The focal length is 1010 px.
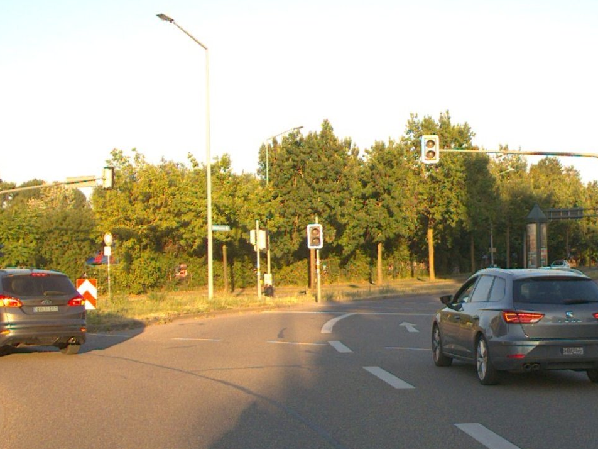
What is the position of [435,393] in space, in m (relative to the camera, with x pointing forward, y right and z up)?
(11.55, 1.56, -1.86)

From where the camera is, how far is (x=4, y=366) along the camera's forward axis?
637 inches

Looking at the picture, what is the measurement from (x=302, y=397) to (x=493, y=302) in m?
2.80

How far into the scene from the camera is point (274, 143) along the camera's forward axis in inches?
2734

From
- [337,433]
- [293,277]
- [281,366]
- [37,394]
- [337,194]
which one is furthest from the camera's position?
[293,277]

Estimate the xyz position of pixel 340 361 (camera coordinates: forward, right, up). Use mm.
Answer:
(15830, 646, -2042)

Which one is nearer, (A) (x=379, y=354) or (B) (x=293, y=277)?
(A) (x=379, y=354)

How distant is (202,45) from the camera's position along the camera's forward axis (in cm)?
3973

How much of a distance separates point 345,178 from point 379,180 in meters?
8.51

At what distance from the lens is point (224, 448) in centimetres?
835

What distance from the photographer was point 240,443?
857 cm

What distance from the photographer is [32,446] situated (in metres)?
8.67

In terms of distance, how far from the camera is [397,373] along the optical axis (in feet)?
45.8

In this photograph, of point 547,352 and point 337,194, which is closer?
point 547,352

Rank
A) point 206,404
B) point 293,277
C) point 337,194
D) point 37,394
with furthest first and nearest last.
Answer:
point 293,277
point 337,194
point 37,394
point 206,404

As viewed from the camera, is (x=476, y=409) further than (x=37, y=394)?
No

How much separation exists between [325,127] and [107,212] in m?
16.6

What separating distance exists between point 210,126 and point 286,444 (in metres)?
32.0

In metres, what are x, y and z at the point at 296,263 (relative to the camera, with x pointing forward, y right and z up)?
(78.71, -0.14, -2.89)

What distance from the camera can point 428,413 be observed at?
1003cm

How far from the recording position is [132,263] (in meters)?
62.8

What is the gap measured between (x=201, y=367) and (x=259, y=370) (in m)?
1.08

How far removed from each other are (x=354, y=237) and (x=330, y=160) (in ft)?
35.0
